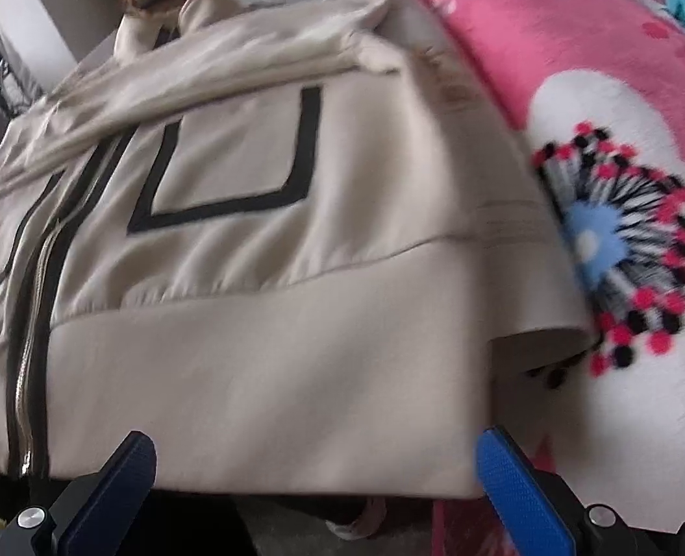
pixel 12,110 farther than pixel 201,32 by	114 cm
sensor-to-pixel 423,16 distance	33 cm
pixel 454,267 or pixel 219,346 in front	pixel 454,267
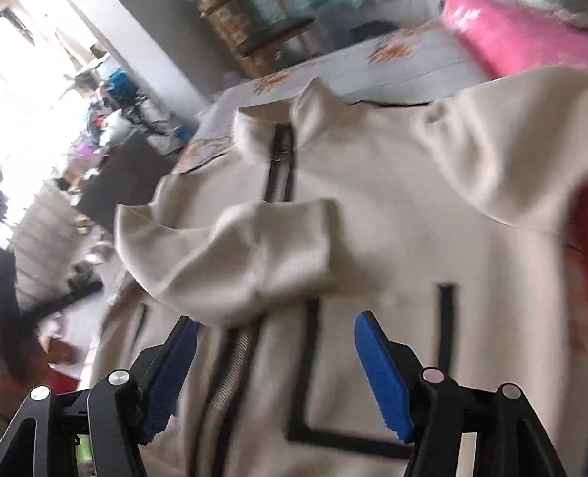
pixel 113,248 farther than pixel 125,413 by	153 cm
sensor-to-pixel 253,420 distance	21 cm
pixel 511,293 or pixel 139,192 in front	pixel 511,293
